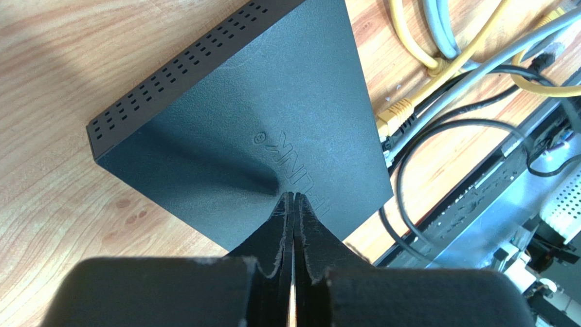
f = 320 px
viewer distance to the yellow plug near (393,116):
184 mm
viewer distance to the point at (273,10):
108 mm
viewer distance to the point at (281,69):
114 mm
viewer distance to the point at (69,134):
112 mm
viewer distance to the point at (103,10):
97 mm
viewer distance to the point at (217,49):
107 mm
